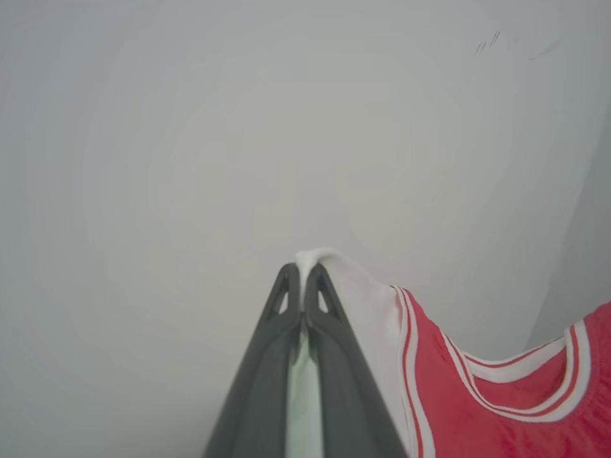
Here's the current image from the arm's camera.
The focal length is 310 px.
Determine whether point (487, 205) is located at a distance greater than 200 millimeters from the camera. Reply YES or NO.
YES
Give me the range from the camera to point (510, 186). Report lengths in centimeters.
49.4 centimeters
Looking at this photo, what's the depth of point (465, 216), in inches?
19.6 inches
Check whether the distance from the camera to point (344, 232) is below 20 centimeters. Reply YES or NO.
NO
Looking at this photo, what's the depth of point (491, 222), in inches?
20.1 inches
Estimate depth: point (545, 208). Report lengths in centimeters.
52.7 centimeters
